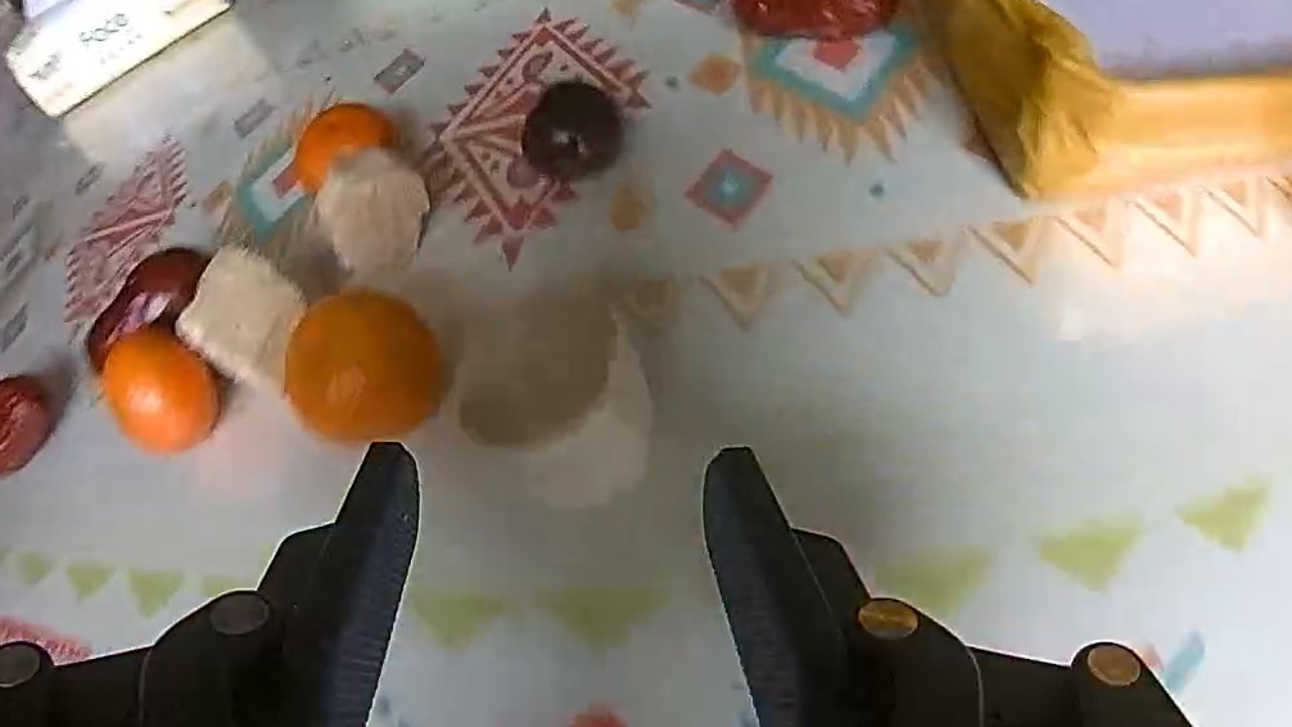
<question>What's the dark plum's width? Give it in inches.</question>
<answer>1.0</answer>
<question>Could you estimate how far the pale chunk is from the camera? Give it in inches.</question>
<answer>7.7</answer>
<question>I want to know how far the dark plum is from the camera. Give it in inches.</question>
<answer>7.6</answer>
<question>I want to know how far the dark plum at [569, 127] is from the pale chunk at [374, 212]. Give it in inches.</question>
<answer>2.1</answer>
